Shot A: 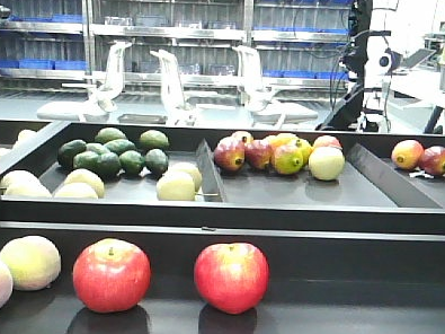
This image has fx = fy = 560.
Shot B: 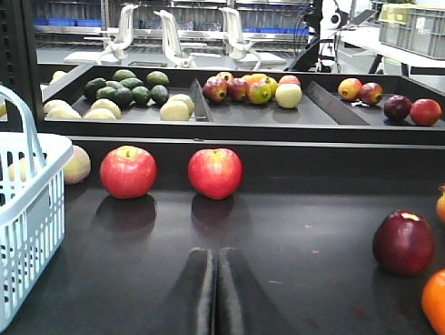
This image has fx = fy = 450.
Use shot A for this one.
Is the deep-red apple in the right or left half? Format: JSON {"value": "left"}
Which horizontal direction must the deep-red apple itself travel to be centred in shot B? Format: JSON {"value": "right"}
